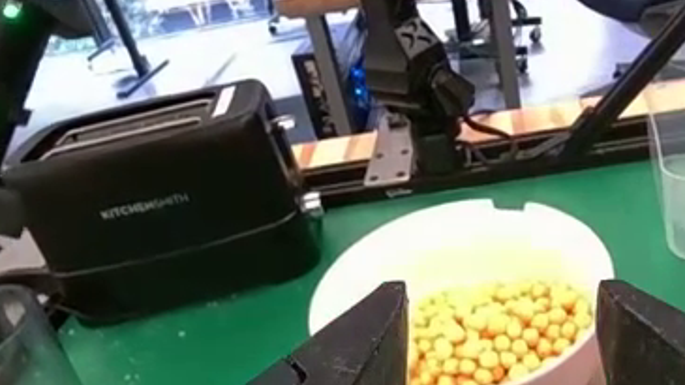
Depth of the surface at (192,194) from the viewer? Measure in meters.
Approximately 0.533 m

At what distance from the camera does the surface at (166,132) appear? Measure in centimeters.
Approximately 53.0 cm

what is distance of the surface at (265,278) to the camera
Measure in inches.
Approximately 22.6 in

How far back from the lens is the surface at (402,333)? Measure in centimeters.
Approximately 9.4 cm

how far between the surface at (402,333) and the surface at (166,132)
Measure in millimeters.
Approximately 466 mm

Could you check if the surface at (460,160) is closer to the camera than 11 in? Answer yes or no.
No

